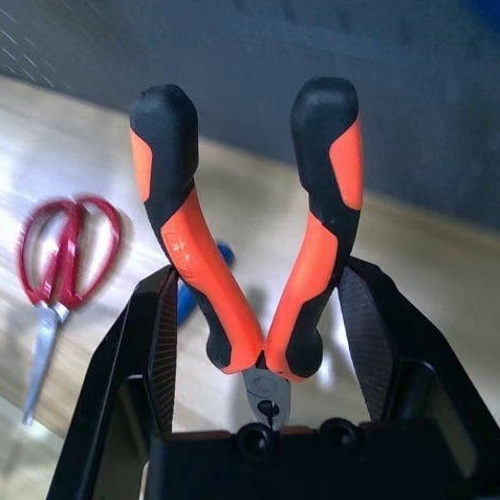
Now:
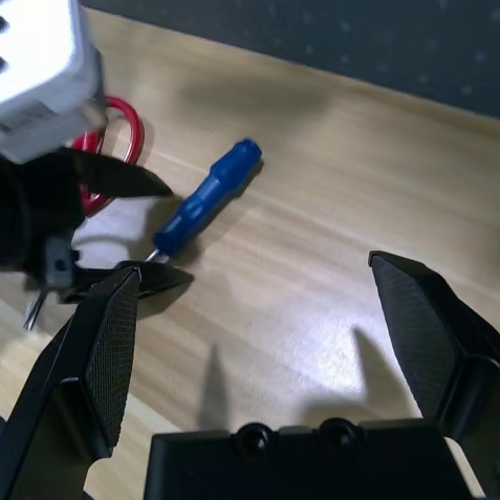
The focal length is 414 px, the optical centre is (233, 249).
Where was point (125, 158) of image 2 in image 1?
[107, 251]
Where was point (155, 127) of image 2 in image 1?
[133, 220]
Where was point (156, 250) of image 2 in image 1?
hidden
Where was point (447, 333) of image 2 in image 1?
on the gripper
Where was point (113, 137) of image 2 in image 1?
[95, 231]
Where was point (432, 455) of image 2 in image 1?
on the gripper
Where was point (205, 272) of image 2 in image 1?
[187, 364]
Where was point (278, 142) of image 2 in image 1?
[247, 236]
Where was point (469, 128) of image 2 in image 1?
[414, 224]
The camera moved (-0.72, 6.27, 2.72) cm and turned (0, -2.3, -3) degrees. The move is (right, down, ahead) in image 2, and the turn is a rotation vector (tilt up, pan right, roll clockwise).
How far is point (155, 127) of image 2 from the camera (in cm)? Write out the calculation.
Same point in image 1: (133, 220)
Lens distortion: small
Without the rotation = (133, 220) rotated by (0, 2.3, 3) degrees = (152, 216)
Parallax in y = 216 - 127 = 89 px
Pixels from centre = 216 - 249 = -33 px
Depth = (focal length * move down - pixels from centre * move ahead) / parallax = (414 * 6.27 - (-33) * 2.72) / 89 = (2595.78 - (-89.76)) / 89 = 2685.54 / 89 = 30.2 cm
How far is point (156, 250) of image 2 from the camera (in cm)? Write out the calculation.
Same point in image 1: hidden, so can't triangulate
Depth by eye ~ 26.1 cm
